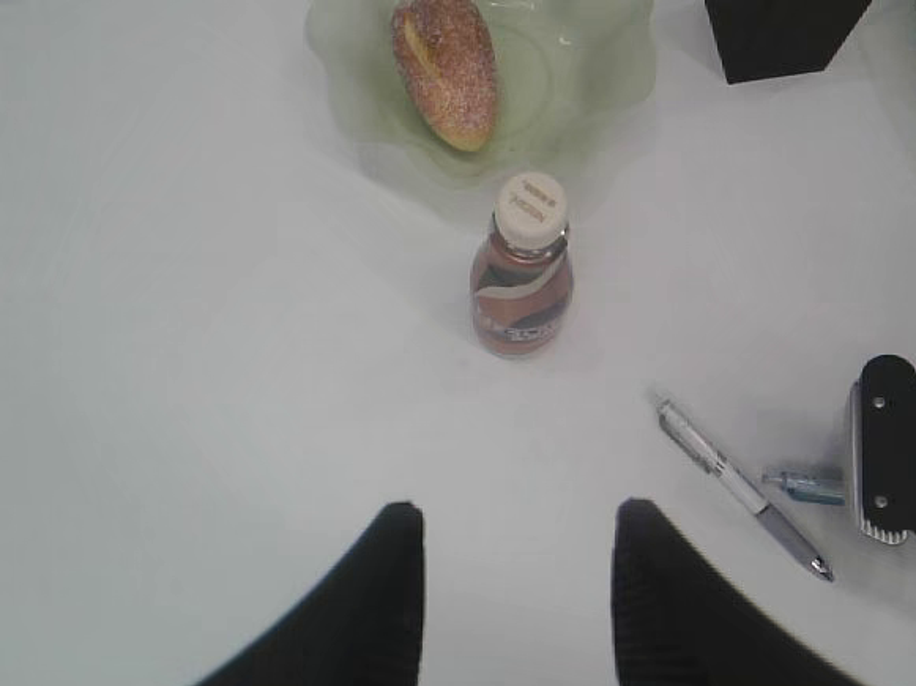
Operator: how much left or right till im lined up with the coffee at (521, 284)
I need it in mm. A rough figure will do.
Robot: right: 4
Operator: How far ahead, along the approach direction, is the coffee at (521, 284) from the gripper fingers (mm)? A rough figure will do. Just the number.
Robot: 268
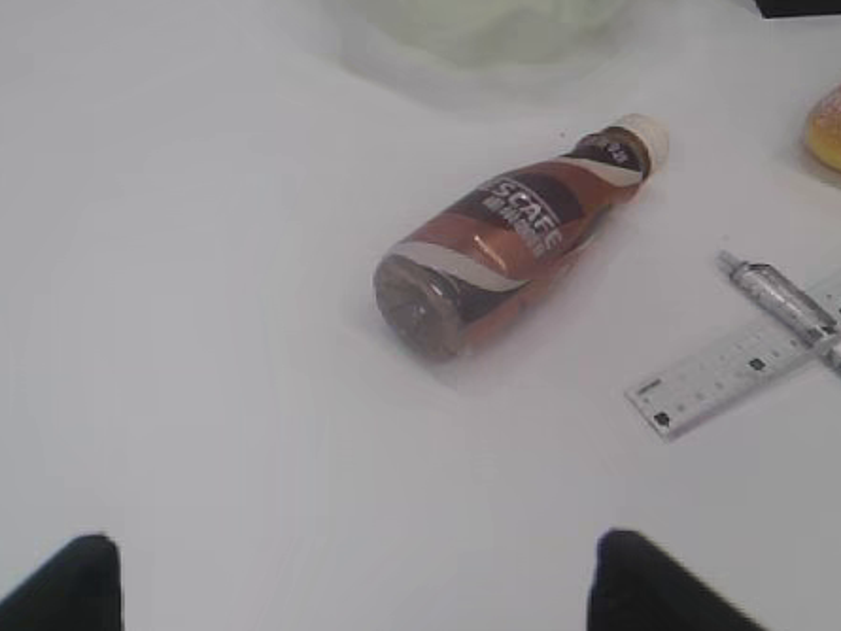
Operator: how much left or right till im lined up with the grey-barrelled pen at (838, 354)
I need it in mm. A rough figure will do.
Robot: right: 215
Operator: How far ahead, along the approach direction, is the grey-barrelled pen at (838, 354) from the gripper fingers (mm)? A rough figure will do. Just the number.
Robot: 285
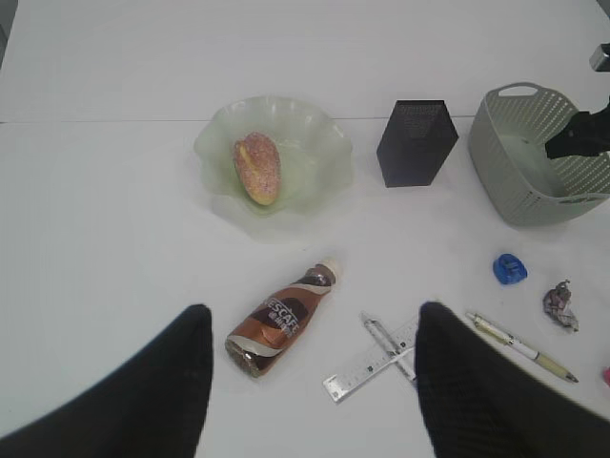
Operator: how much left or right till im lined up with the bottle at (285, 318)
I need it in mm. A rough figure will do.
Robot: left: 27
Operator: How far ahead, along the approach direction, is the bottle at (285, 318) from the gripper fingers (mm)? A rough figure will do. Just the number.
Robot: 338
